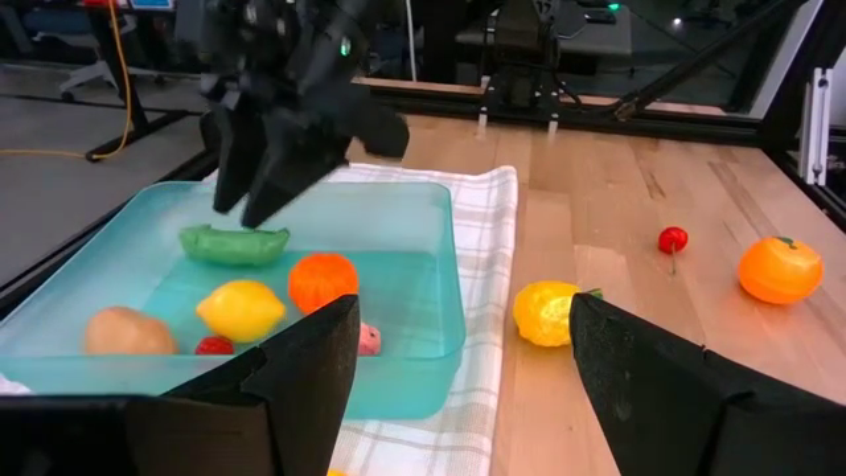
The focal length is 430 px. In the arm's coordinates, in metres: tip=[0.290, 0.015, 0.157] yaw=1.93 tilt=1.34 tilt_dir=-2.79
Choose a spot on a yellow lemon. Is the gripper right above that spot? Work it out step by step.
Yellow lemon: pixel (242, 310)
Where the gripper would land: below the picture
Error right in the picture ≈ -0.128 m
Error up in the picture ≈ 0.130 m
Picture right, in the arm's axes = (cos(yaw), sin(yaw)) = (cos(1.93), sin(1.93)) = (-0.352, 0.936)
Picture up, in the arm's axes = (-sin(yaw), cos(yaw)) = (-0.936, -0.352)
Move = error right * picture right + error up * picture up = -0.128 * (-0.352, 0.936) + 0.130 * (-0.936, -0.352) = (-0.077, -0.166) m
Goal = tip + move = (0.290, 0.015) + (-0.077, -0.166) = (0.213, -0.151) m
Distance to move = sqrt((-0.077)^2 + (-0.166)^2) = 0.183 m
Lined up (within 0.02 m)? 0.183 >= 0.02, so no
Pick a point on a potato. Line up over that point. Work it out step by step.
Potato: pixel (122, 331)
Where the gripper would land: below the picture
Error right in the picture ≈ -0.193 m
Error up in the picture ≈ 0.107 m
Picture right, in the arm's axes = (cos(yaw), sin(yaw)) = (cos(1.93), sin(1.93)) = (-0.352, 0.936)
Picture up, in the arm's axes = (-sin(yaw), cos(yaw)) = (-0.936, -0.352)
Move = error right * picture right + error up * picture up = -0.193 * (-0.352, 0.936) + 0.107 * (-0.936, -0.352) = (-0.032, -0.218) m
Goal = tip + move = (0.290, 0.015) + (-0.032, -0.218) = (0.258, -0.203) m
Distance to move = sqrt((-0.032)^2 + (-0.218)^2) = 0.220 m
Lined up before moving (within 0.02 m)? 0.220 >= 0.02, so no
